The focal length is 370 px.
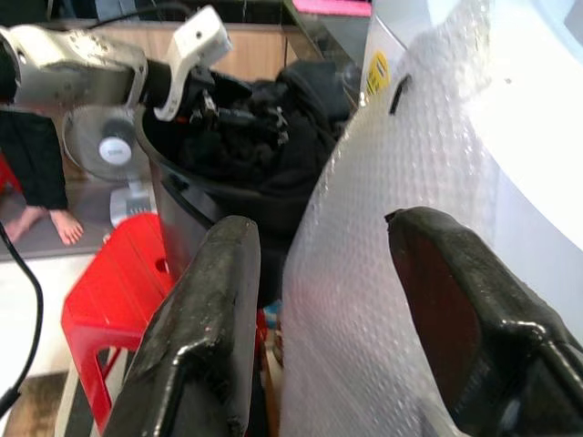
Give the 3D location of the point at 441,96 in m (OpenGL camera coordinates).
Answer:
(0.088, 0.070, -0.214)

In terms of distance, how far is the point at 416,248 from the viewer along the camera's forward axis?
8.7 cm

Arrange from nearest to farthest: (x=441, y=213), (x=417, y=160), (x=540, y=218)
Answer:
(x=441, y=213), (x=540, y=218), (x=417, y=160)

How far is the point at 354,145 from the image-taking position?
29.6cm

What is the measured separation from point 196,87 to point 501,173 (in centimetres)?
28.2

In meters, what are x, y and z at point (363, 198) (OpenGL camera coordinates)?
(0.055, 0.013, -0.275)

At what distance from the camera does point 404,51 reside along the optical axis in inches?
10.11

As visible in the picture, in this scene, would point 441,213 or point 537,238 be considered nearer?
point 441,213

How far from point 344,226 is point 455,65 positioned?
13.8 cm

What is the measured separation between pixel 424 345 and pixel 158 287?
1.847ft

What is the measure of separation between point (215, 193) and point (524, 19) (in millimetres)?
268

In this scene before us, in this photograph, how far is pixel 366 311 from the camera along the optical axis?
0.872ft

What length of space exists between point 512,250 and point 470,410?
0.430 feet

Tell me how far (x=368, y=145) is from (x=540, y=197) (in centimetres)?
13.3

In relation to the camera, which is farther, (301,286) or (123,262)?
(123,262)

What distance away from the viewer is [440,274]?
7.4 centimetres

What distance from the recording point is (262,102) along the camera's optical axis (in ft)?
1.391

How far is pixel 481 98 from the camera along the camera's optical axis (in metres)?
0.190

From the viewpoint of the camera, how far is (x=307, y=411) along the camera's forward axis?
38.3 cm

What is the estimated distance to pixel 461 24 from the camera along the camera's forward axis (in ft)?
0.677

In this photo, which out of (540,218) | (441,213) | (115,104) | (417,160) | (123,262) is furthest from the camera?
(123,262)

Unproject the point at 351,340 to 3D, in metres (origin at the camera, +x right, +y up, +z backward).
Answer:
(0.047, -0.095, -0.284)

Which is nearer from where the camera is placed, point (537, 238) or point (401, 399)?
point (537, 238)
